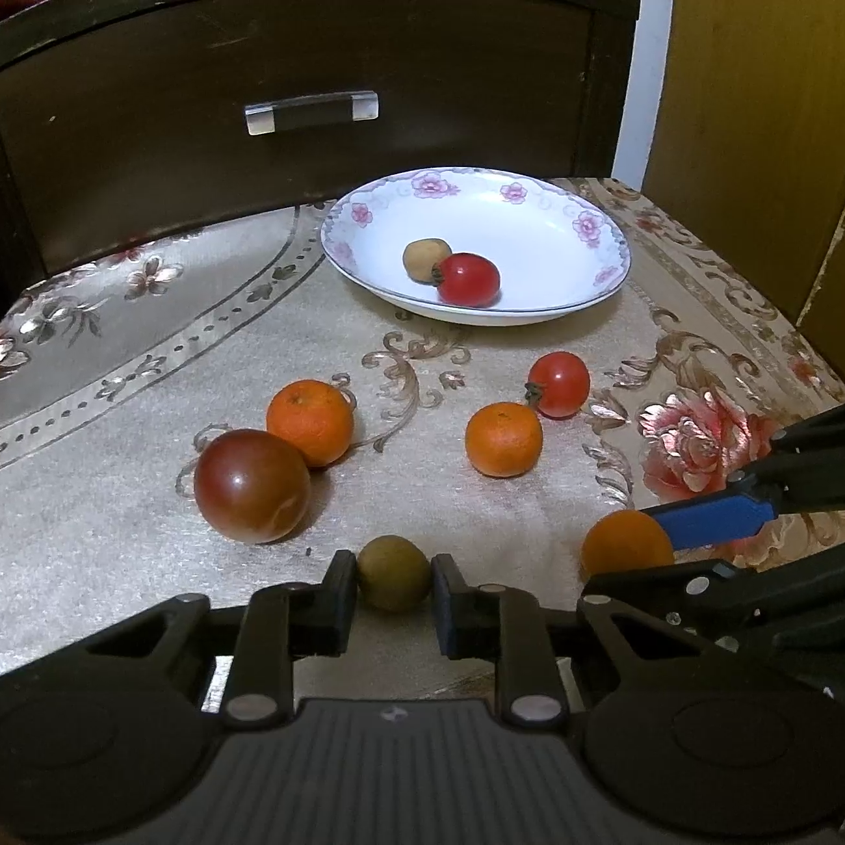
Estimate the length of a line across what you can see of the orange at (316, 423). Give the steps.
Actual size ≈ 3.5 cm
Endpoints: (280, 391), (347, 449)
Size in the image = √((347 - 280)² + (449 - 391)²) = 89 px
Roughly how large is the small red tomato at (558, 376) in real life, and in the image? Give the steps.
Actual size ≈ 2.9 cm
Endpoints: (558, 351), (558, 418)
Size in the image = 418 - 351 = 67 px
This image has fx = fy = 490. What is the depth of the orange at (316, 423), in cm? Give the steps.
Distance = focal length · actual size / size in the image = 490 · 3.5 / 89 = 19.3 cm
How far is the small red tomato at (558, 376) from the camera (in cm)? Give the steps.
Distance = focal length · actual size / size in the image = 490 · 2.9 / 67 = 21.2 cm
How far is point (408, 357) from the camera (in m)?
0.236
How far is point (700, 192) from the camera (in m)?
0.659
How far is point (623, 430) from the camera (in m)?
0.204
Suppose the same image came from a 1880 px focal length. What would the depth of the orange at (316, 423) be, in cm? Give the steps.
Distance = focal length · actual size / size in the image = 1880 · 3.5 / 89 = 73.9 cm
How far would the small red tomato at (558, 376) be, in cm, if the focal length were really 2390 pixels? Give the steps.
Distance = focal length · actual size / size in the image = 2390 · 2.9 / 67 = 103.4 cm
